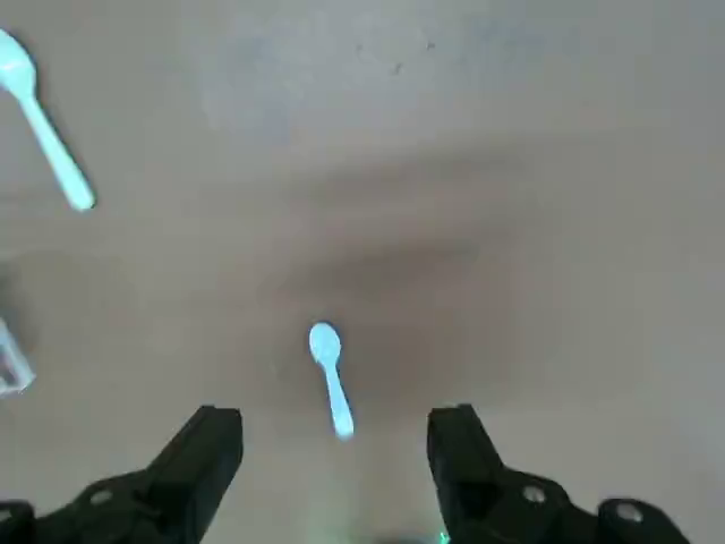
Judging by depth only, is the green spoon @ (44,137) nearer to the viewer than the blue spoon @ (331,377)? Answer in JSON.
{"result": true}
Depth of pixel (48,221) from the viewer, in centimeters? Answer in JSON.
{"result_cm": 43.2}
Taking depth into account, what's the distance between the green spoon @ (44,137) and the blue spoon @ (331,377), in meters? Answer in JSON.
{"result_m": 0.368}
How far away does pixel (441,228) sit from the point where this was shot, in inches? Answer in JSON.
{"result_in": 17.3}
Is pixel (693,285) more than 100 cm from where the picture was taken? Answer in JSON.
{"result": false}
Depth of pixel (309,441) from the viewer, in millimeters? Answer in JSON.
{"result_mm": 539}
